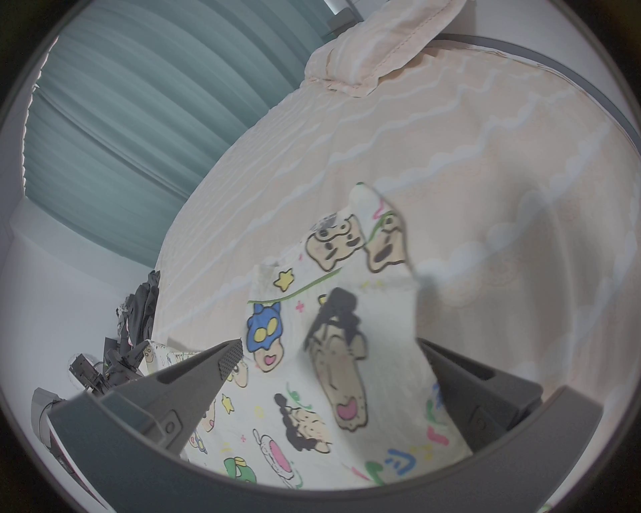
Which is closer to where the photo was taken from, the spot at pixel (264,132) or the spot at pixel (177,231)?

The spot at pixel (264,132)

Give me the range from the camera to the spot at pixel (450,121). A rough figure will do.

0.12 m

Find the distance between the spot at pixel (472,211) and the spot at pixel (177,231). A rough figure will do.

1.08 m

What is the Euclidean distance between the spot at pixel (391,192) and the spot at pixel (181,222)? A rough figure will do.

1.05 m

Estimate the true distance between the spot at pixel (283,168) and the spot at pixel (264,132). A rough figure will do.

0.37 m

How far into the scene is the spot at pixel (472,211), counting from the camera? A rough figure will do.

0.09 m

